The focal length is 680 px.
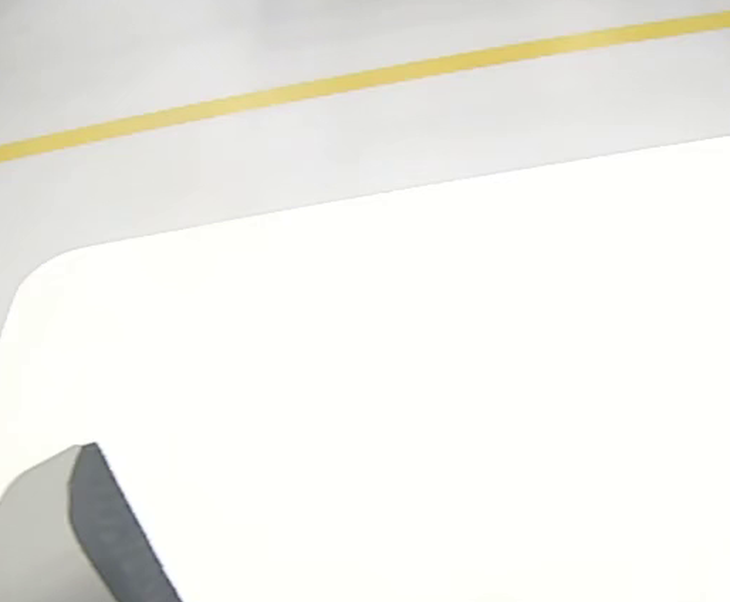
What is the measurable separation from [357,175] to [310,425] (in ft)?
4.69

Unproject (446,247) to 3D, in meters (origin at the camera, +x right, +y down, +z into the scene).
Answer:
(0.039, -0.025, 0.337)

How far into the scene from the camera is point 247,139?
1.91m

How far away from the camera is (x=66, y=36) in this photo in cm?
277.2

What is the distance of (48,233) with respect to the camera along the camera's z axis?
1800 millimetres

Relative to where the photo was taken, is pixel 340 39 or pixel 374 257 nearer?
pixel 374 257

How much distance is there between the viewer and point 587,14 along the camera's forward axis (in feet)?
6.62

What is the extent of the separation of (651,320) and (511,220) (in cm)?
9.1

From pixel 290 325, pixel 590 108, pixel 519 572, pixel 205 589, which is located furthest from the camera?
pixel 590 108

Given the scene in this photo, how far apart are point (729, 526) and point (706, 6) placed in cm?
208.1

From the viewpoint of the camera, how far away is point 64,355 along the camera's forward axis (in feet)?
1.12

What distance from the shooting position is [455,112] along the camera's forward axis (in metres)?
1.78

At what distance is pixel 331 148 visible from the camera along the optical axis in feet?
5.87

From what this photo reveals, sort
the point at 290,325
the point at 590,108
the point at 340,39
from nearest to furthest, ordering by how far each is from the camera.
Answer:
the point at 290,325 < the point at 590,108 < the point at 340,39

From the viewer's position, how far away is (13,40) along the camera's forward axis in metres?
2.85

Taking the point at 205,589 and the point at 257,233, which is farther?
the point at 257,233

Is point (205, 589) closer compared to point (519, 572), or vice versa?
point (519, 572)

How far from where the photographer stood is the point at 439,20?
2.18 m

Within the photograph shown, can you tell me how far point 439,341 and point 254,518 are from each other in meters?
0.11

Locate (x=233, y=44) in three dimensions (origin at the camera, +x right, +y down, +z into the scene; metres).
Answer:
(-0.383, -0.761, 2.386)

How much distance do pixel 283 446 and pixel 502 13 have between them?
2103 mm

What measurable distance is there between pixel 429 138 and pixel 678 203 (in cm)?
142.7

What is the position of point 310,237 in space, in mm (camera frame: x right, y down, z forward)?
(-26, -30, 363)
